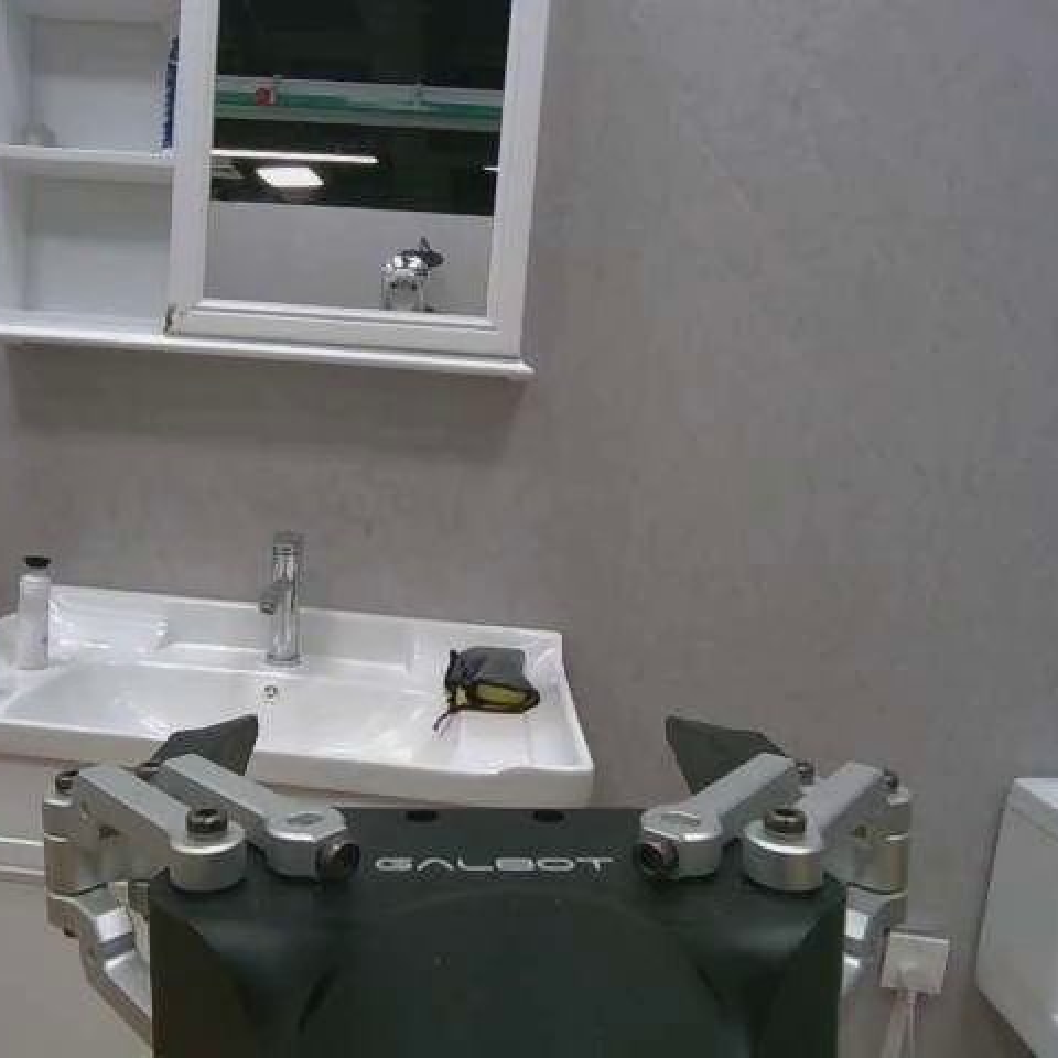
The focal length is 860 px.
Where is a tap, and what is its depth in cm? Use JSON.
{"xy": [287, 552], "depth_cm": 121.9}
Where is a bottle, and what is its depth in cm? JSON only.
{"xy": [31, 607], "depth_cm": 111.8}
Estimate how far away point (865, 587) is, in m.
1.258
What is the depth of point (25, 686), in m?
1.071
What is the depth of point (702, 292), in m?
1.220
